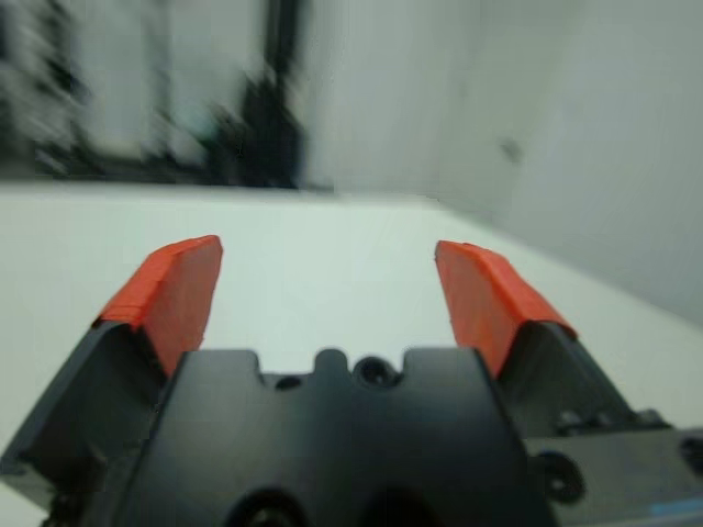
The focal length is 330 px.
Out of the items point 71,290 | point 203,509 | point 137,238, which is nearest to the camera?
point 203,509

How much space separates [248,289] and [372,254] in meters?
0.24

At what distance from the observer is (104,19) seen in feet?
5.91

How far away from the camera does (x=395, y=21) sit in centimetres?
186.5

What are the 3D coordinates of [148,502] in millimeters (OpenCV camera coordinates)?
(-23, 28, 41)

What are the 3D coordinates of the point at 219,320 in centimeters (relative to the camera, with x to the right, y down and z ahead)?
(-9.5, 3.7, 28.3)

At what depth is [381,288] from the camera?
1.393 ft

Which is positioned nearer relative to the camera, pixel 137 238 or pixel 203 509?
pixel 203 509

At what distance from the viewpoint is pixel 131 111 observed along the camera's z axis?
6.728 ft

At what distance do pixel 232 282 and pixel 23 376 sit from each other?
177 millimetres

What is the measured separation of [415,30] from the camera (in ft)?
6.25

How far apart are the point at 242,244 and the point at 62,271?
0.625ft

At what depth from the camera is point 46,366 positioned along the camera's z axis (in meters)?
0.20

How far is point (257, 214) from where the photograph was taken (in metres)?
0.54

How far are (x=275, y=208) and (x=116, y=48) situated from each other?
208.4 cm

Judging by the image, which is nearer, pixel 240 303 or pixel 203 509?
pixel 203 509

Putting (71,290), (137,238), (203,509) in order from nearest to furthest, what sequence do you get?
(203,509) < (71,290) < (137,238)

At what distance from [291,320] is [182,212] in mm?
267

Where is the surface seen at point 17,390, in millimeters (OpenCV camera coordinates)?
(-177, 64, 182)

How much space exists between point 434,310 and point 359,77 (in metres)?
1.99

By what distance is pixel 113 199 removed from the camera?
442 millimetres

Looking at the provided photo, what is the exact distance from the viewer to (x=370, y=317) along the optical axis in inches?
13.89

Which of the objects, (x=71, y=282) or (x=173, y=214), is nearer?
(x=71, y=282)
